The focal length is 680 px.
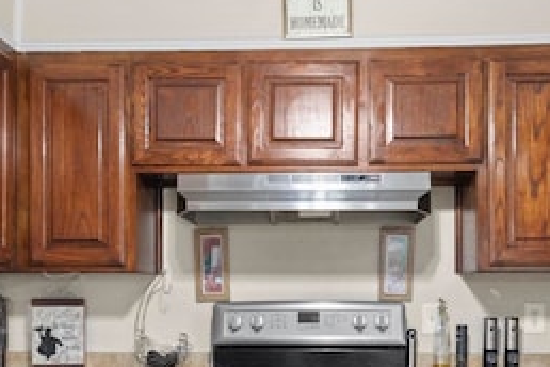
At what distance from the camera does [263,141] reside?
252 centimetres

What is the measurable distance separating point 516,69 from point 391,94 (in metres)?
0.46

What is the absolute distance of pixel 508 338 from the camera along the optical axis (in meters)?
2.54

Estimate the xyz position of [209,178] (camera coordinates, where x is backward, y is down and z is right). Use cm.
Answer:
(-245, -1, -23)

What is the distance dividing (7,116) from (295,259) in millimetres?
1192

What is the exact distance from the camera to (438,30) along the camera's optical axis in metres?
2.57

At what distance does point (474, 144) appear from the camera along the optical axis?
8.06 ft

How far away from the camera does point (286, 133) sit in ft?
8.27

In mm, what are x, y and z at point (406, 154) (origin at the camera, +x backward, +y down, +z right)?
(-2466, -95, 474)

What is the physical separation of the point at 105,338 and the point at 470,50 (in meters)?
1.80

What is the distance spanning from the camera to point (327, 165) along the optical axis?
2.49 m

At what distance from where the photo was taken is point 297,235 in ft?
9.06

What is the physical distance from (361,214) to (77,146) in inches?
43.8

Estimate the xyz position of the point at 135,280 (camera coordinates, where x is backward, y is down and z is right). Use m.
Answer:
(-2.79, 0.41, -0.57)

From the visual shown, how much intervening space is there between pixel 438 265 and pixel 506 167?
494 millimetres

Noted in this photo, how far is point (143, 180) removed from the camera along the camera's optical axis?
8.71 ft

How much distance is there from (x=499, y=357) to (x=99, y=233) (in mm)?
1593

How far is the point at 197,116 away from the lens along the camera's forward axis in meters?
2.56
